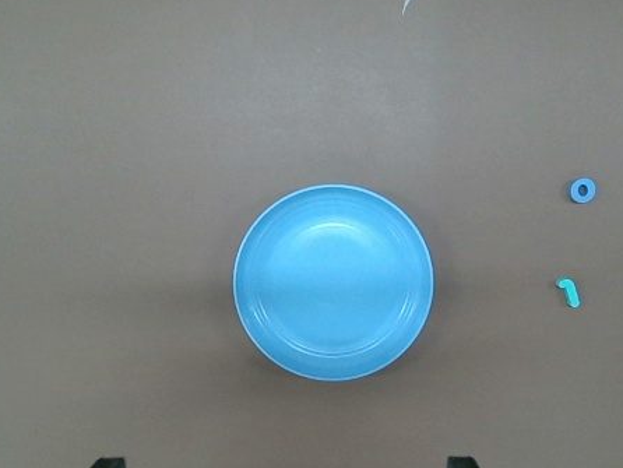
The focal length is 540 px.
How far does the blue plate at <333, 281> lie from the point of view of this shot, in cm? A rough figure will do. 55 cm
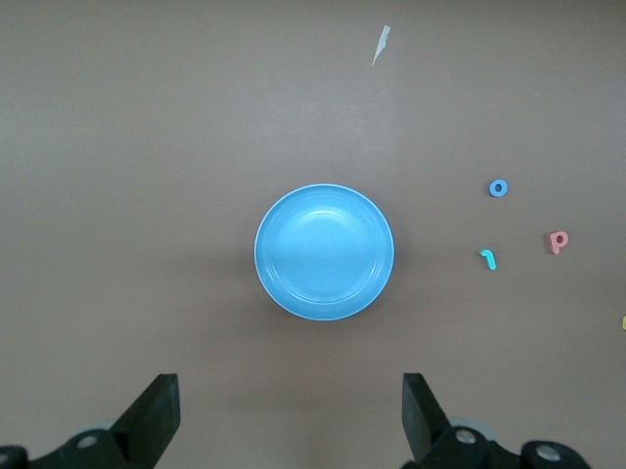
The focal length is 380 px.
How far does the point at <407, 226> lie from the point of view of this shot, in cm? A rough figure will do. 55 cm
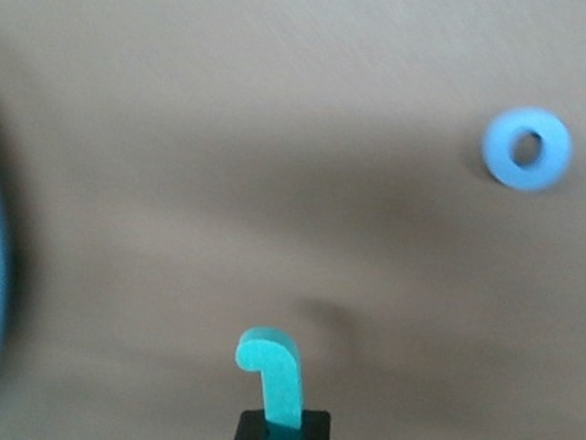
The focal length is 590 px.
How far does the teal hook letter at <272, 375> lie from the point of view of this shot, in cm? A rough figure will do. 15 cm
